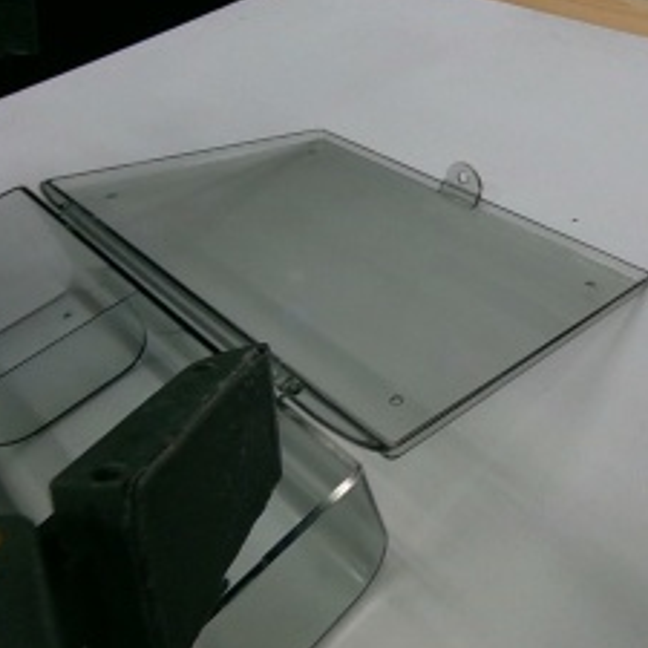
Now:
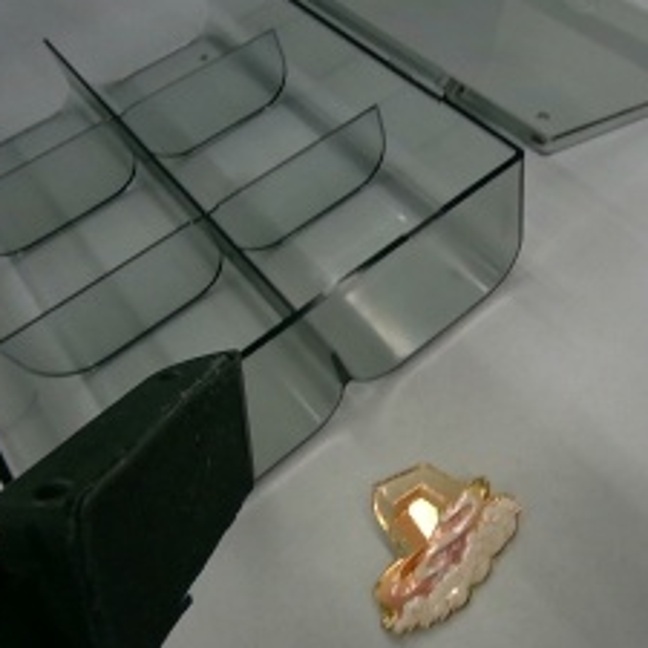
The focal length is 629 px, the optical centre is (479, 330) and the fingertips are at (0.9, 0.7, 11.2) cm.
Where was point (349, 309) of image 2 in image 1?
out of view
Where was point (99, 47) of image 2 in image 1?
out of view
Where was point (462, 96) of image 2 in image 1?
[299, 399]
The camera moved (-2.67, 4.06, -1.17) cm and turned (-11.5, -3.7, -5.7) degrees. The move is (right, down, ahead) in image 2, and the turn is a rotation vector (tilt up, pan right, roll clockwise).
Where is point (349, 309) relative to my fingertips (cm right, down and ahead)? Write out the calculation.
Same point in image 1: out of view, so can't triangulate
Depth by eye ≈ 13.4 cm
Right of the camera = (x − centre x) × depth ÷ focal length = (349 − 479) × 13.4 ÷ 629 = -2.8 cm
Down from the camera = (y − centre y) × depth ÷ focal length = (309 − 330) × 13.4 ÷ 629 = -0.4 cm
From the fingertips = (right, down, depth) − fingertips = (-2.8, -0.4, 13.4) − (0.9, 0.7, 11.2) = (-3.7, -1.1, 2.2) cm
Between the fingers? no
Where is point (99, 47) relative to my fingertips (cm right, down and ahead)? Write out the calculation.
Same point in image 1: out of view, so can't triangulate
Depth by eye ≈ 23.1 cm
Right of the camera ≈ -14.1 cm
Down from the camera ≈ -10.5 cm
From the fingertips = (right, down, depth) − fingertips = (-14.1, -10.5, 23.1) − (0.9, 0.7, 11.2) = (-15.0, -11.2, 11.9) cm
Between the fingers? no
